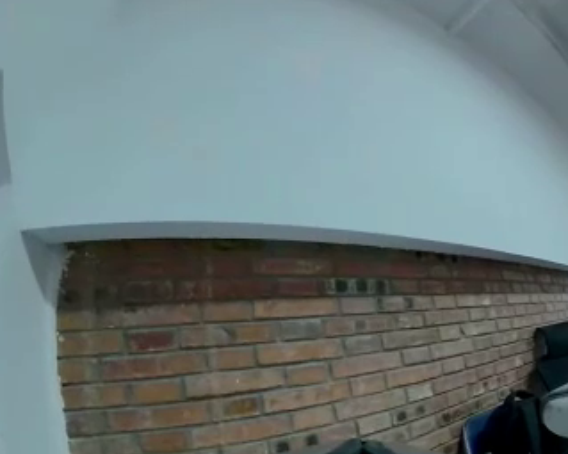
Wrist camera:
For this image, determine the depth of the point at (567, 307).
That's 41.3 inches.
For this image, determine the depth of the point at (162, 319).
That's 23.6 inches.
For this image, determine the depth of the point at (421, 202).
That's 29.9 inches.
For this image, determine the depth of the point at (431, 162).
That's 33.7 inches.
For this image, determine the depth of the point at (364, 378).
That's 24.6 inches.
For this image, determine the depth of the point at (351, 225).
That's 25.8 inches.
